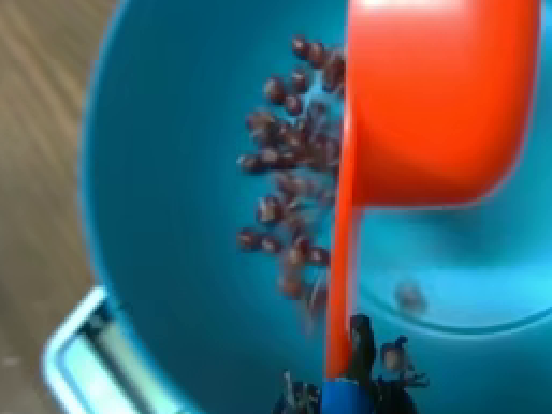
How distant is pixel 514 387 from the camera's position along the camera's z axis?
0.17 metres

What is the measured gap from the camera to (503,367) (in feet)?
0.58

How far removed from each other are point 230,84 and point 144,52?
32mm

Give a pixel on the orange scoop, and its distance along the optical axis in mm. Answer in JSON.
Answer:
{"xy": [437, 31], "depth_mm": 100}

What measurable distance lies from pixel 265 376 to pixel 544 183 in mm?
93

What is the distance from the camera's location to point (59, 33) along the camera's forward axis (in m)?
0.33

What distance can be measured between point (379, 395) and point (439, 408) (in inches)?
3.74

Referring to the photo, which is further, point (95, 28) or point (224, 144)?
point (95, 28)

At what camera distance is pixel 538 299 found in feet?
0.60

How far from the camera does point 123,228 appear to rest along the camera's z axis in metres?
0.17

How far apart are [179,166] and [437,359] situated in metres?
0.09

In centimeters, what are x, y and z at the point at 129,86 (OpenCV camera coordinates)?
(-3.6, -3.1, 18.2)

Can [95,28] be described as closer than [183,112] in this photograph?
No

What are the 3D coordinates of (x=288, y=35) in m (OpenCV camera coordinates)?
(0.004, -0.053, 0.214)

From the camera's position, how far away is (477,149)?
105 millimetres

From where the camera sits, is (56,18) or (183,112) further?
(56,18)

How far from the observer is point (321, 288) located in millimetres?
201

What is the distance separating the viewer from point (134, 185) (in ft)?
0.59
